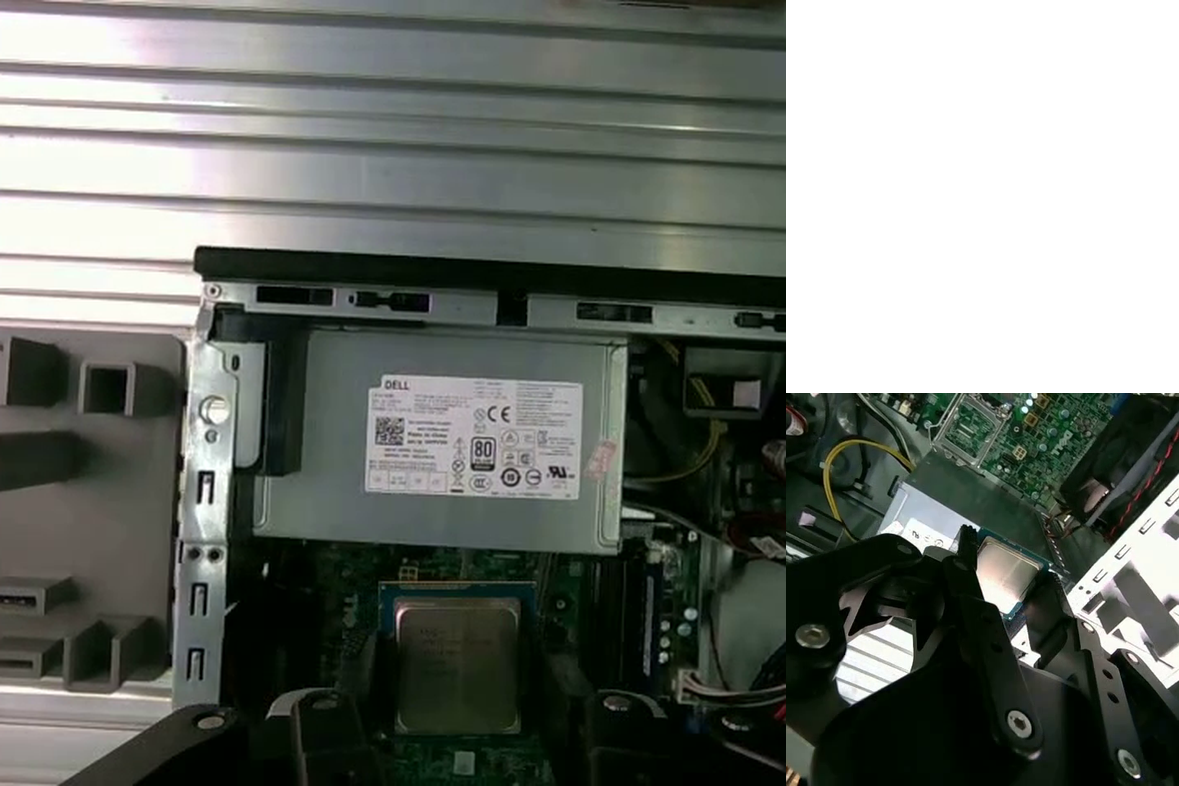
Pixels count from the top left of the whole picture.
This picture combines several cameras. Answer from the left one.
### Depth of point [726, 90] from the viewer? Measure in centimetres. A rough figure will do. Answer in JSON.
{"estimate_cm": 39}

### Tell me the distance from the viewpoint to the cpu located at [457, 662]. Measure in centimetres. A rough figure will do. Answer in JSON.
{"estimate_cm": 15}

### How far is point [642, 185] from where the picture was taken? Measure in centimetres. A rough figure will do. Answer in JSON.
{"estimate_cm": 39}

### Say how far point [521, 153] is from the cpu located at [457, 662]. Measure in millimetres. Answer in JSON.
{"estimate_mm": 332}

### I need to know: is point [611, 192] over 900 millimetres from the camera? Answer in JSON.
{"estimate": false}

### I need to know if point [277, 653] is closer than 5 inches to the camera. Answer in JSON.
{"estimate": false}

